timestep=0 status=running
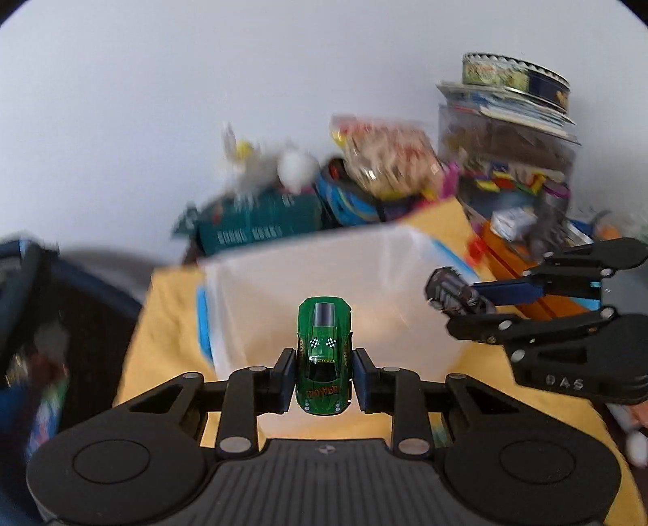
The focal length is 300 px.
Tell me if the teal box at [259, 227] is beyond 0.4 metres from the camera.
Yes.
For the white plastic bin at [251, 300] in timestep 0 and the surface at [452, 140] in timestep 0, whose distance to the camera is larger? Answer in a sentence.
Between the white plastic bin at [251, 300] in timestep 0 and the surface at [452, 140] in timestep 0, the object deeper in the scene is the surface at [452, 140] in timestep 0.
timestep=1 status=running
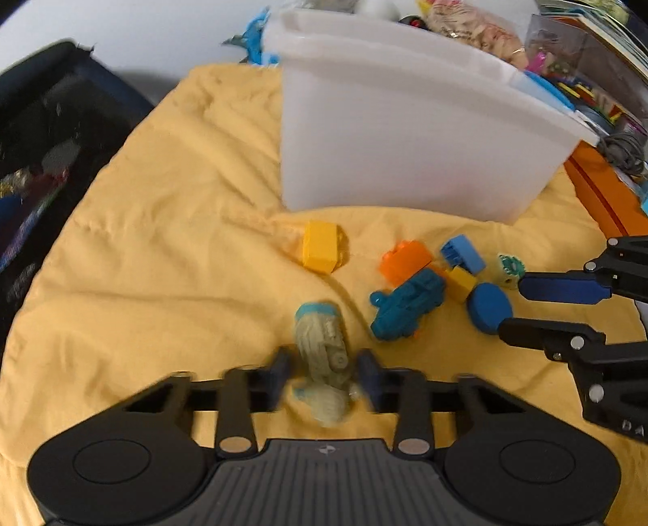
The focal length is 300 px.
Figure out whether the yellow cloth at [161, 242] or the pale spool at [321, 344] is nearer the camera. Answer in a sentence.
The nearer to the camera, of the pale spool at [321, 344] and the yellow cloth at [161, 242], is the pale spool.
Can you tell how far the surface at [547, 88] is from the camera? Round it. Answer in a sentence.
In this image, the depth of the surface at [547, 88] is roughly 0.19 metres.
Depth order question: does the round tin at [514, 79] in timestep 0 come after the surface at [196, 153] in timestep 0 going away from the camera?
No.
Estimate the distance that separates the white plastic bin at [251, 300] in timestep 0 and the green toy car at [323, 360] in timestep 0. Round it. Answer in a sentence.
The white plastic bin at [251, 300] in timestep 0 and the green toy car at [323, 360] in timestep 0 are 0.24 metres apart.
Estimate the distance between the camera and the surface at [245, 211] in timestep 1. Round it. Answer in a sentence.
Measured from the camera, the surface at [245, 211] in timestep 1 is 0.21 metres away.
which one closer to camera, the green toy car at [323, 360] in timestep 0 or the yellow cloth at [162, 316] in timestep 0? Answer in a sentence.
Checking the green toy car at [323, 360] in timestep 0 against the yellow cloth at [162, 316] in timestep 0, the one with less depth is the green toy car.
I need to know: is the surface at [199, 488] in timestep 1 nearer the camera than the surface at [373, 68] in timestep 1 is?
Yes.
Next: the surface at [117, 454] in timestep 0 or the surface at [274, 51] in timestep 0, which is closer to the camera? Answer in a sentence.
Between the surface at [274, 51] in timestep 0 and the surface at [117, 454] in timestep 0, the nearer to the camera turns out to be the surface at [117, 454] in timestep 0.
